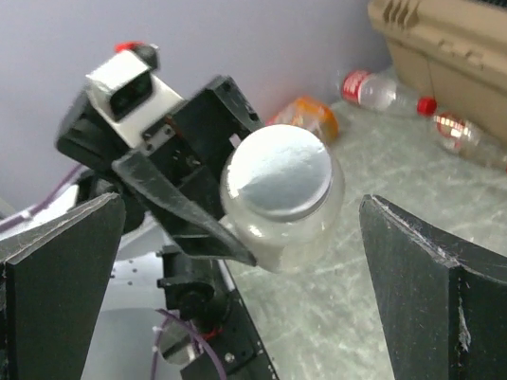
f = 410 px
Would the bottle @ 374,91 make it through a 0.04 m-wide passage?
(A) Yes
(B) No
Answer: B
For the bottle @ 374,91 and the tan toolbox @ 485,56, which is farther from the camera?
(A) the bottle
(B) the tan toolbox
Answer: A
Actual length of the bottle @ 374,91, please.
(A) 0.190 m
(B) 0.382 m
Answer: A
